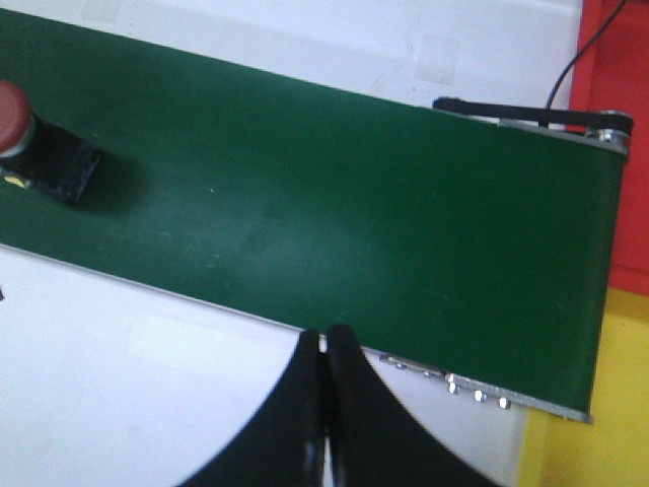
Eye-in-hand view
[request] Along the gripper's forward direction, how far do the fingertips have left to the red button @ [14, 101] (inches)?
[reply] About 6.3 in.
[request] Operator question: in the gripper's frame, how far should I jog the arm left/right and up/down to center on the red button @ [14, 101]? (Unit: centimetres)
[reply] Aligning the claw with the red button @ [14, 101] in the gripper's frame takes 15.4 cm to the left and 4.4 cm up.
